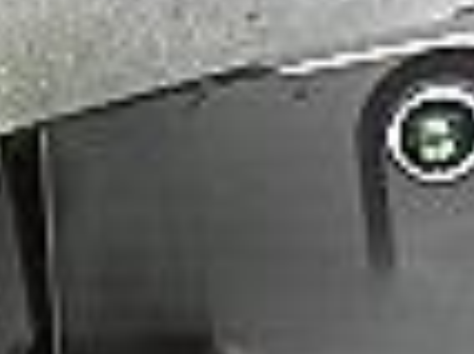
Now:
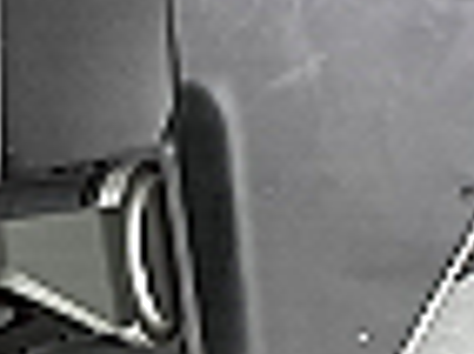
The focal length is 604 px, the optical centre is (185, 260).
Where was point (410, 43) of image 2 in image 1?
[434, 353]
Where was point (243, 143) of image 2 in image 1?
out of view
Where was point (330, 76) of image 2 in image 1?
out of view
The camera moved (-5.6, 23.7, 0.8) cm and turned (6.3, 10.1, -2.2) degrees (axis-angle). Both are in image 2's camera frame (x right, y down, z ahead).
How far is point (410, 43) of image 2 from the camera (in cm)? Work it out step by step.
Match in image 1: (434, 353)
Lens distortion: small
Without the rotation = (434, 353) rotated by (-6.3, -10.1, 2.2) degrees = (316, 423)
Disparity in y = 423 - 43 = 380 px
Pixels from centre = 423 - 260 = 163 px
Depth = (focal length * move down - pixels from centre * move ahead) / disparity = (604 * 23.7 - 163 * 0.8) / 380 = (14314.8 - 130.4) / 380 = 14184.4 / 380 = 37.3 cm
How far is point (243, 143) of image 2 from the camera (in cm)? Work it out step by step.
Match in image 1: out of view, so can't triangulate
Depth by eye ~ 40.6 cm
